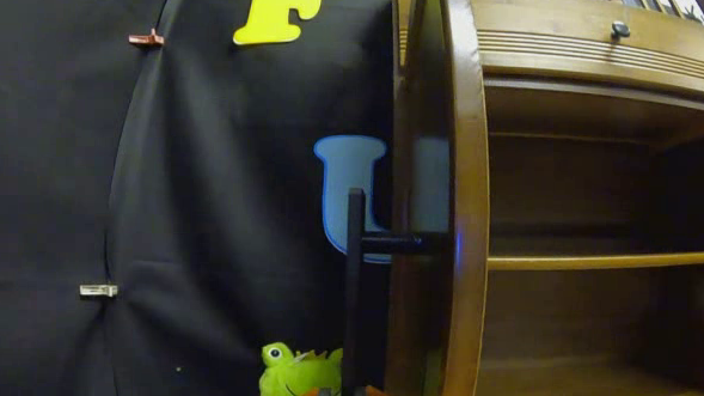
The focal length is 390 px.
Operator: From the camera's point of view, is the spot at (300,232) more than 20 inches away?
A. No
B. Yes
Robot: B.
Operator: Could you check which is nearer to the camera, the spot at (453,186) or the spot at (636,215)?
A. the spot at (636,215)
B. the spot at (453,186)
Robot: B.
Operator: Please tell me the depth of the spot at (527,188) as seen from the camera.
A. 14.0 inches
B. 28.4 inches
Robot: B.
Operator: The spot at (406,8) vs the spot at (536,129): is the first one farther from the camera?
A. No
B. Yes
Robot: A.
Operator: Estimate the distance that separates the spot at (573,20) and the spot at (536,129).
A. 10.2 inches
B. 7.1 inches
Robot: A.
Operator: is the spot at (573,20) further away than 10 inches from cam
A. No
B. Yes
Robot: B.
